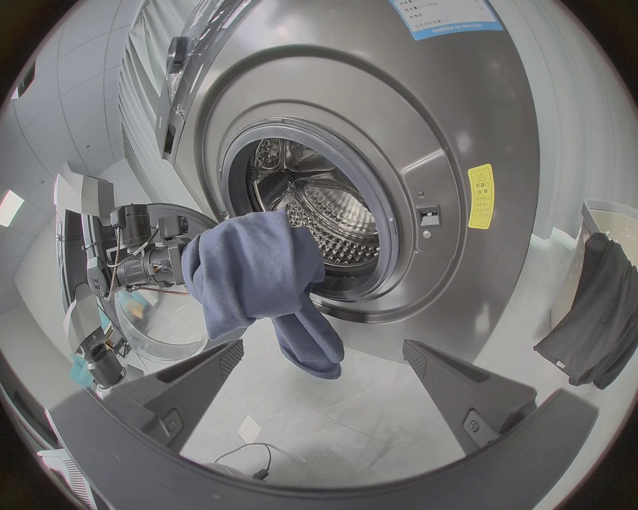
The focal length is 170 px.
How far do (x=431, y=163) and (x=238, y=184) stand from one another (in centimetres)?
30.4

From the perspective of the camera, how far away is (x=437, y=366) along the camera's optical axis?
6.2 cm

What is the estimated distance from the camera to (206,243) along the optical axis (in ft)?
0.501

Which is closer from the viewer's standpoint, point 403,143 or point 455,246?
point 403,143

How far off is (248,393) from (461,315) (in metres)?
0.728

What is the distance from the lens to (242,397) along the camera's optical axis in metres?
0.515

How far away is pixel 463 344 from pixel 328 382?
16.21 inches

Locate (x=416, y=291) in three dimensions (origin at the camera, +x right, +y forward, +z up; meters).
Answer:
(0.128, 0.209, -0.049)

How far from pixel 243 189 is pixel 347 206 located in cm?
32.1

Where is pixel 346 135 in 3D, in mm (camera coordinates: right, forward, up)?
(24, 133, 105)

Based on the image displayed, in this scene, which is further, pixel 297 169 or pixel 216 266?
pixel 297 169

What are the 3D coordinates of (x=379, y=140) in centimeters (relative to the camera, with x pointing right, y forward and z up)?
(5.0, 12.3, 9.5)

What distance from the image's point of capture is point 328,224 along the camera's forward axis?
0.597 metres

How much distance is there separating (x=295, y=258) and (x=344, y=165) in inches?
4.02

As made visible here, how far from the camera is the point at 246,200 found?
0.340 m

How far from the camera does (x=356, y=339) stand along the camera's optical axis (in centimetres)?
43.3

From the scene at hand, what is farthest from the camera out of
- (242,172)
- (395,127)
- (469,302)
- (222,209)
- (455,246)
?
(222,209)

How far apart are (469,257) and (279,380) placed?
0.664 metres

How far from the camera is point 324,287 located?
351 millimetres

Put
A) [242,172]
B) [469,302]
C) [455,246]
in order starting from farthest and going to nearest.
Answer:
[242,172], [469,302], [455,246]

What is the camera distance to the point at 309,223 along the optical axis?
61.2 centimetres

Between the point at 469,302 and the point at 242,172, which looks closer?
the point at 469,302

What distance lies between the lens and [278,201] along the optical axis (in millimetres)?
557
